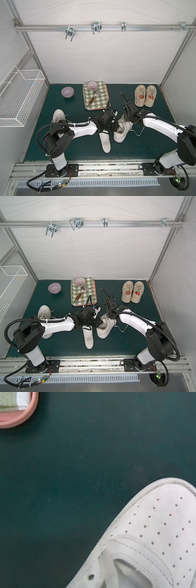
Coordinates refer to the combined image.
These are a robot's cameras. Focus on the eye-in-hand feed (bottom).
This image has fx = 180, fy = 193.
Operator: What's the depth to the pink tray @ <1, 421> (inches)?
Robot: 9.1in
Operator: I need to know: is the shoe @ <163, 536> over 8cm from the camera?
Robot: Yes
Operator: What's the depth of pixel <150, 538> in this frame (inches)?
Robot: 5.4in
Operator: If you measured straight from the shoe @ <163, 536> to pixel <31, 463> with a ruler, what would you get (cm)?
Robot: 16.4cm
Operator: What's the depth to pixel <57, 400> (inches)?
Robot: 9.6in
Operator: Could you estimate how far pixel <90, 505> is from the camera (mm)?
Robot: 209mm
